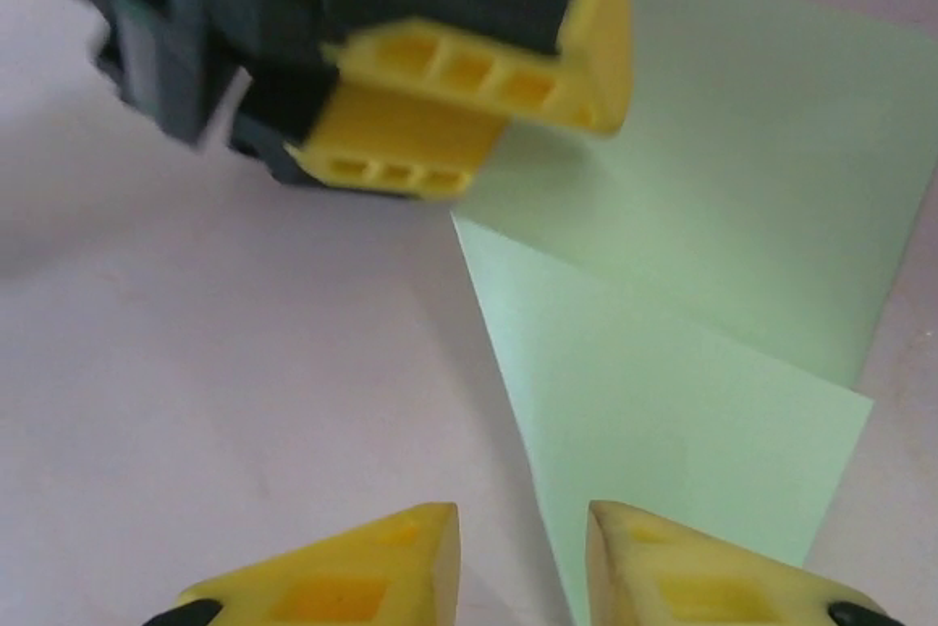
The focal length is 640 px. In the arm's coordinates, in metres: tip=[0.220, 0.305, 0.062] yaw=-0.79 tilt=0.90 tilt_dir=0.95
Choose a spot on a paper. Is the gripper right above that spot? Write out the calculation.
Paper: pixel (696, 405)
Going straight down, the gripper lands at: (572, 553)
Error right in the picture ~ 0.030 m
Error up in the picture ~ 0.031 m
Picture right, in the arm's axes = (cos(yaw), sin(yaw)) = (cos(-0.79), sin(-0.79)) = (0.704, -0.710)
Picture up, in the arm's axes = (-sin(yaw), cos(yaw)) = (0.710, 0.704)
Move = error right * picture right + error up * picture up = 0.030 * (0.704, -0.710) + 0.031 * (0.710, 0.704) = (0.043, 0.001) m
New position = tip + move = (0.220, 0.305) + (0.043, 0.001) = (0.263, 0.306) m
Length of the move = sqrt(0.043**2 + 0.001**2) = 0.043 m
Lined up (within 0.02 m)? 0.043 >= 0.02, so no
